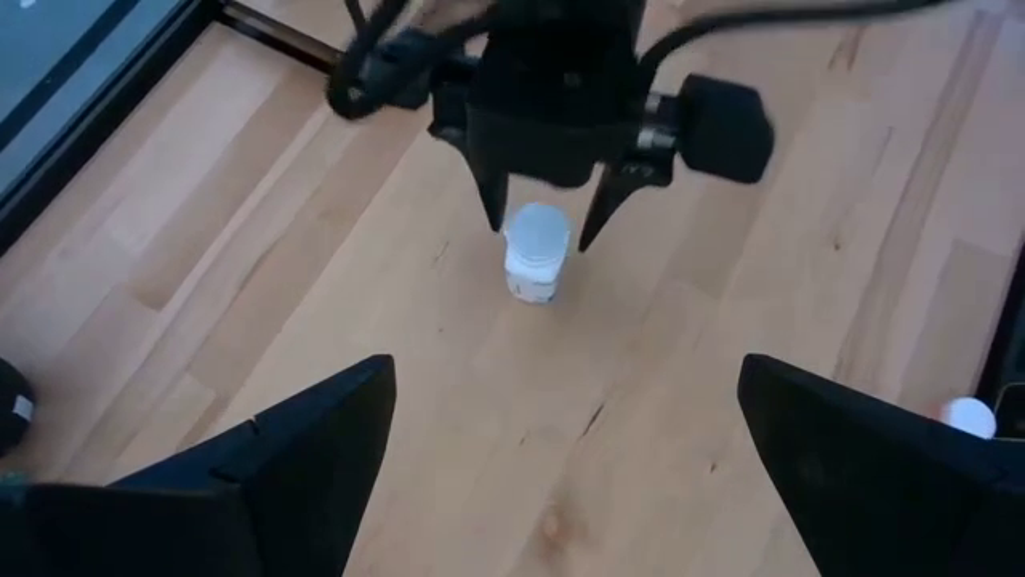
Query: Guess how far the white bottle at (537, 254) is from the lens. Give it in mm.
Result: Roughly 324 millimeters from the viewpoint.
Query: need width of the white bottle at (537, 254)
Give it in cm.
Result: Approximately 4.0 centimeters.
